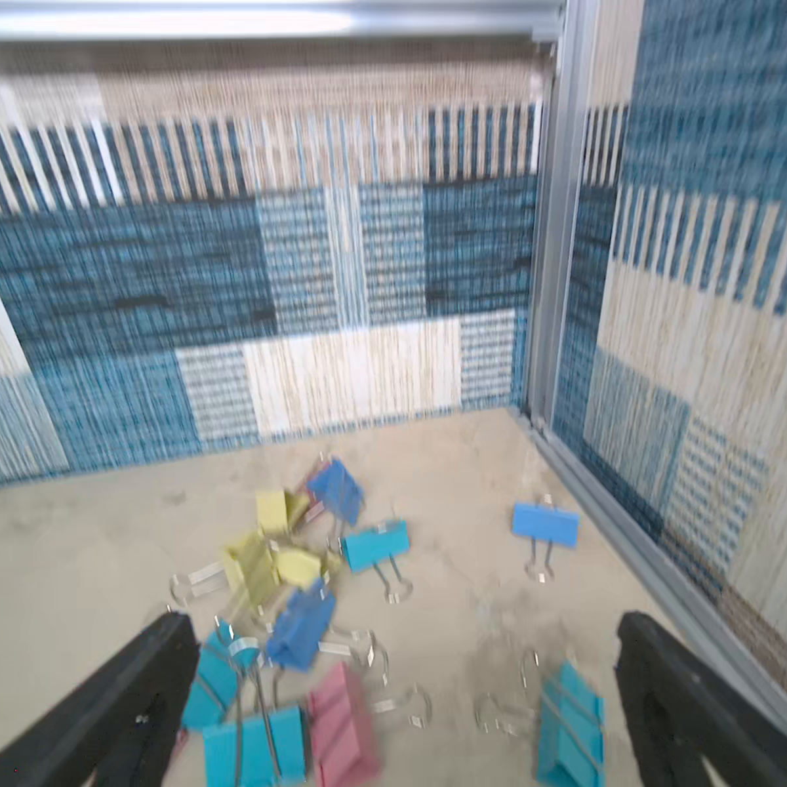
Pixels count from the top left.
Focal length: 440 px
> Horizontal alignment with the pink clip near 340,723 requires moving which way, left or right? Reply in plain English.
In this image, the pink clip near 340,723 sits on the gripper's left.
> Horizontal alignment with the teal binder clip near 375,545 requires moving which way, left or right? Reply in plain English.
In this image, the teal binder clip near 375,545 sits on the gripper's left.
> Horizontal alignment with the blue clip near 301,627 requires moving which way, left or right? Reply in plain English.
In this image, the blue clip near 301,627 sits on the gripper's left.
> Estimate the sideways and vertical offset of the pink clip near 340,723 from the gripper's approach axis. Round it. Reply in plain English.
To center the pink clip near 340,723 on the tool axis, the gripper moves 4 cm to the left and 18 cm down.
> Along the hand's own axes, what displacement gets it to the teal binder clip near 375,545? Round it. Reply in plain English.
In the end effector's own frame, reaching the teal binder clip near 375,545 takes a move of 3 cm to the left, 18 cm down and 20 cm forward.
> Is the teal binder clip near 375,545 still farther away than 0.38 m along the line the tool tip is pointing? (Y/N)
N.
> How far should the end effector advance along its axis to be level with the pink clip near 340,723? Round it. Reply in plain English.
The approach depth from the fingertips to the pink clip near 340,723 is about 8 cm.
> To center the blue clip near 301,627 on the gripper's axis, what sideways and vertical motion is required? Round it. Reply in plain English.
Aligning the claw with the blue clip near 301,627 in gripper coordinates takes 7 cm to the left and 18 cm down.
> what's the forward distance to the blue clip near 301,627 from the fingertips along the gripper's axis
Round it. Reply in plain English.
In the gripper's forward direction, the gap from the tips to the blue clip near 301,627 measures 13 cm.
